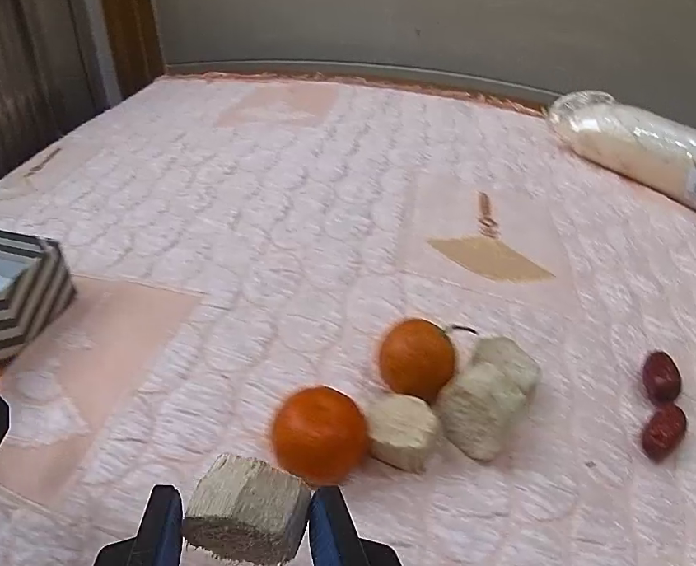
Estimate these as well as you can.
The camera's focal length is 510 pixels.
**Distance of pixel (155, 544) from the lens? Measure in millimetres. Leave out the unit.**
80

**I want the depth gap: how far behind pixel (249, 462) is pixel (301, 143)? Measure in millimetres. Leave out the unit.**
309

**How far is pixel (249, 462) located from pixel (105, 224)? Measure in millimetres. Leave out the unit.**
256

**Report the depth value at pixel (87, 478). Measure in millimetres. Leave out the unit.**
162

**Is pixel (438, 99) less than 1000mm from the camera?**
Yes

